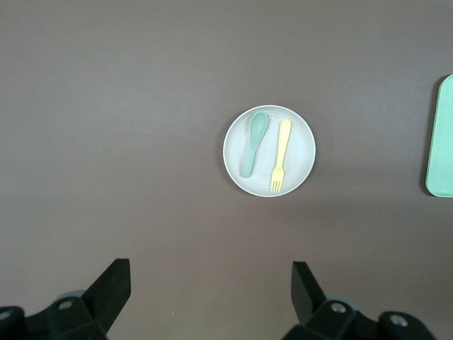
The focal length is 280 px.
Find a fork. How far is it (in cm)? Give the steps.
Pixel: (285, 125)
Edge pixels: (275, 192), (285, 119)
Span in the image = √((285 − 275)² + (192 − 119)²) = 74 px
Real span ≈ 16.2 cm
Distance = focal length × real span / span in the image = 280 × 16.2 / 74 = 61.3 cm
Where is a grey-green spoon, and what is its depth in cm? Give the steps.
Pixel: (258, 125)
Edge pixels: (245, 177), (262, 112)
Span in the image = √((262 − 245)² + (177 − 112)²) = 67 px
Real span ≈ 14.6 cm
Distance = focal length × real span / span in the image = 280 × 14.6 / 67 = 61.0 cm
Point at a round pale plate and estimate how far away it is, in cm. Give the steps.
Pixel: (301, 149)
Edge pixels: (223, 151), (315, 151)
Span in the image = 315 − 223 = 92 px
Real span ≈ 20.1 cm
Distance = focal length × real span / span in the image = 280 × 20.1 / 92 = 61.2 cm
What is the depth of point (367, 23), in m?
0.573
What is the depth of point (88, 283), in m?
0.677
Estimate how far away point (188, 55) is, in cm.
59.5
